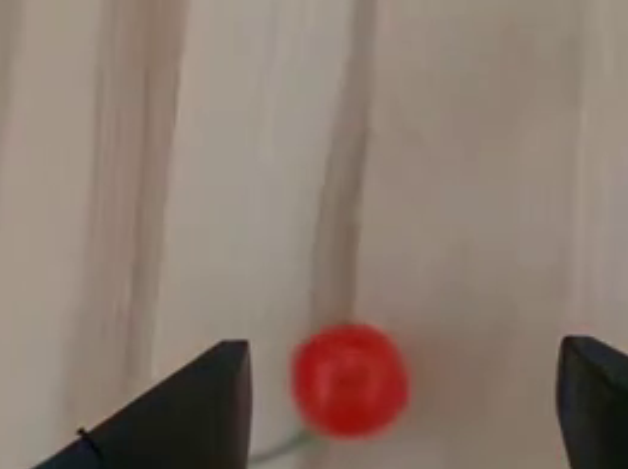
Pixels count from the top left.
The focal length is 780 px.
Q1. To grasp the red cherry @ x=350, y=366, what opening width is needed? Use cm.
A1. Around 2.3 cm

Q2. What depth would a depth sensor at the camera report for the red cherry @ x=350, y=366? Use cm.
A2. Around 15.7 cm

